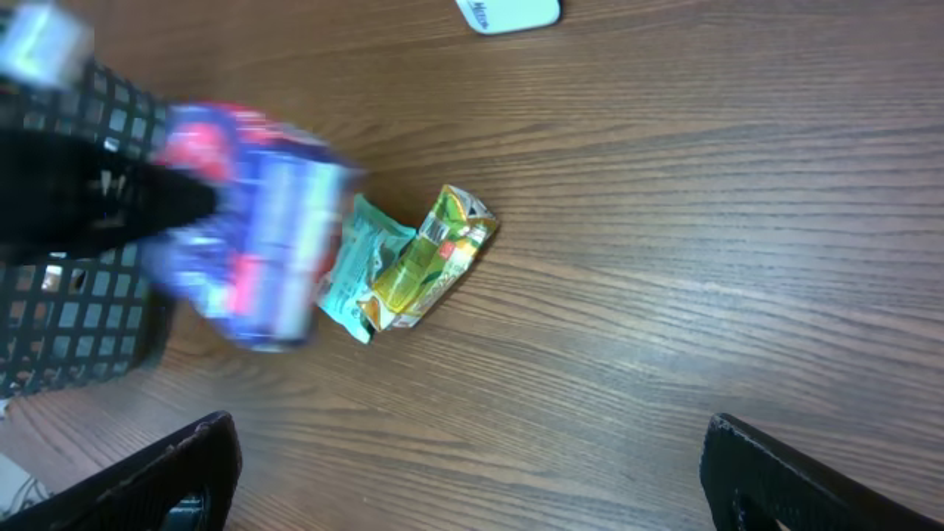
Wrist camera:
(1) Left or right of the claw is the bag at (x=260, y=252)?
Solution: Left.
